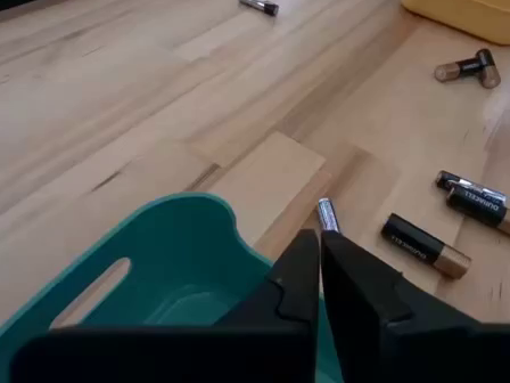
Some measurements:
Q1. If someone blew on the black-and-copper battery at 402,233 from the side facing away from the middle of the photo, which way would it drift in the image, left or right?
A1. left

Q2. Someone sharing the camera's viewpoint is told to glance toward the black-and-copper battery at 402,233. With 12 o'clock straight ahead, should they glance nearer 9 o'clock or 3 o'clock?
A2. 3 o'clock

